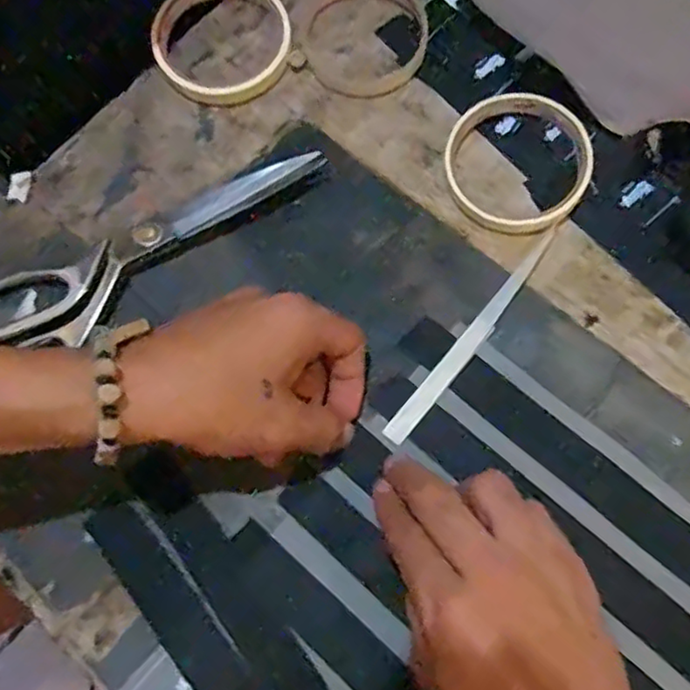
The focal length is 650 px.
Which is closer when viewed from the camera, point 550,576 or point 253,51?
point 550,576

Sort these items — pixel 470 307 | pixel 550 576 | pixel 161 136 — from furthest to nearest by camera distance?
pixel 161 136
pixel 470 307
pixel 550 576

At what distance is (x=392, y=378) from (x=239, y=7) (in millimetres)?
273

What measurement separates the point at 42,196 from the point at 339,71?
0.665ft

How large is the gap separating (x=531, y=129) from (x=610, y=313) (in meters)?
0.125

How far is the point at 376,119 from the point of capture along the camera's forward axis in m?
0.411

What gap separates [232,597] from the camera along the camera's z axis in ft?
1.069

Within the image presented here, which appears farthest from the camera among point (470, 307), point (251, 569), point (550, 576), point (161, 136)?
point (161, 136)

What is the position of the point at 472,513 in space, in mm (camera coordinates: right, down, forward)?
(56, 73, 282)

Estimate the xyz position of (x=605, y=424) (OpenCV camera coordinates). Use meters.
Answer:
(0.141, 0.043, 0.346)

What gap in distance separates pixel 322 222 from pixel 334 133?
6.4 cm

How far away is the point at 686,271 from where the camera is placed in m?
0.369

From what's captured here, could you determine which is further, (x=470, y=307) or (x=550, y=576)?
(x=470, y=307)

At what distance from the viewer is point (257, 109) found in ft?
1.365

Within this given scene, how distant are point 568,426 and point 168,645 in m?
0.232

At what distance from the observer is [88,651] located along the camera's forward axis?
1.065 ft

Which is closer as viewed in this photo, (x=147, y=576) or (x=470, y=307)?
(x=147, y=576)

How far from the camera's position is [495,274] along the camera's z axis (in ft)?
1.229

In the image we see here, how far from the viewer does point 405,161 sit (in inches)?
15.85

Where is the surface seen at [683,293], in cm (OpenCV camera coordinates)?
(19.5, -2.9, 36.7)

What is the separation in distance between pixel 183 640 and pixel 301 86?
329mm

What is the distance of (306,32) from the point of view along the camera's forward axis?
42.6 cm

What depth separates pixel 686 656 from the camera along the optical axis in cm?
31.4
